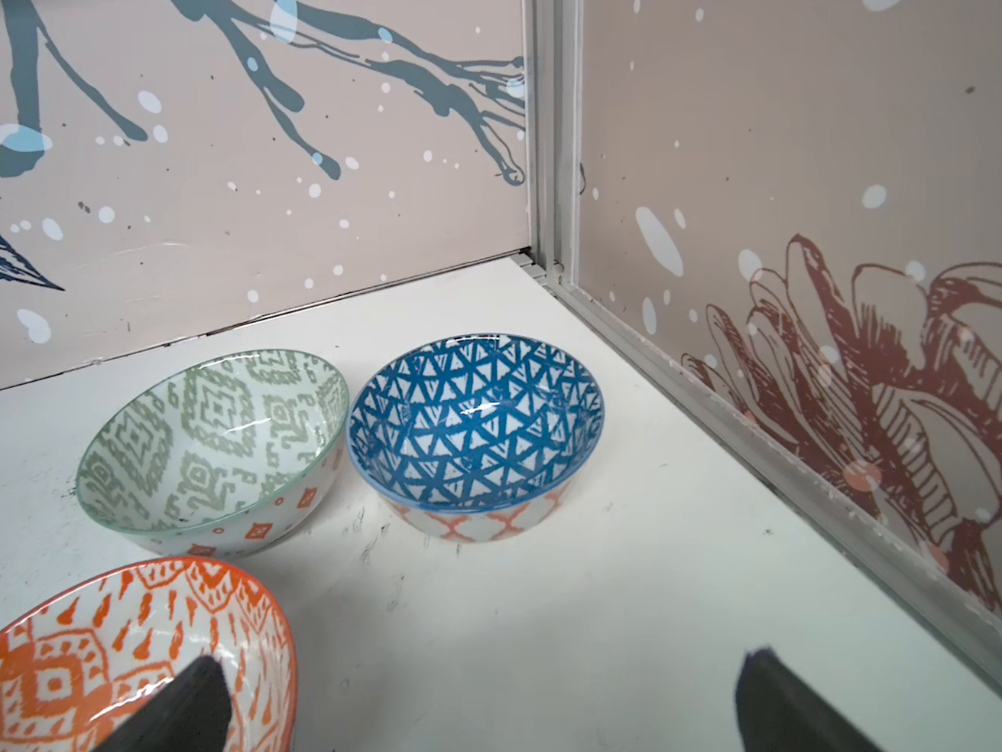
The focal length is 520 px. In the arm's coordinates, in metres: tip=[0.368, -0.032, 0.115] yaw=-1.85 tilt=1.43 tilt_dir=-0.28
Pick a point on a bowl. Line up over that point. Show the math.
Bowl: pixel (478, 418)
Spot straight below the gripper: below the picture
Error right in the picture ≈ -0.003 m
Error up in the picture ≈ 0.176 m
Picture right, in the arm's axes = (cos(yaw), sin(yaw)) = (cos(-1.85), sin(-1.85)) = (-0.276, -0.961)
Picture up, in the arm's axes = (-sin(yaw), cos(yaw)) = (0.961, -0.276)
Move = error right × picture right + error up × picture up = -0.003 × (-0.276, -0.961) + 0.176 × (0.961, -0.276) = (0.170, -0.046) m
Target = tip + move = (0.368, -0.032) + (0.170, -0.046) = (0.538, -0.078) m
Length of the move = √(0.170² + (-0.046)²) = 0.176 m
Lined up already (within 0.02 m)? 0.176 ≥ 0.02, so no
